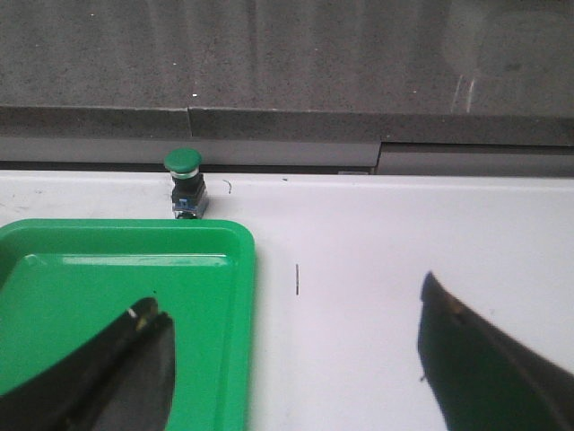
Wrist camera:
Q1. What is the lateral distance, with direction, from the gripper tips to the green tray at 76,273?
A1. left 210 mm

Q2. Sideways, where's the green button at 182,161 compared to the fingertips?
A2. left 111 mm

Q3. I need the approach-axis distance from the fingertips to the green tray at 76,273.
A3. approx. 288 mm

Q4. Estimate how much forward motion is left before the fingertips draw level with the green button at 182,161.
A4. approx. 347 mm

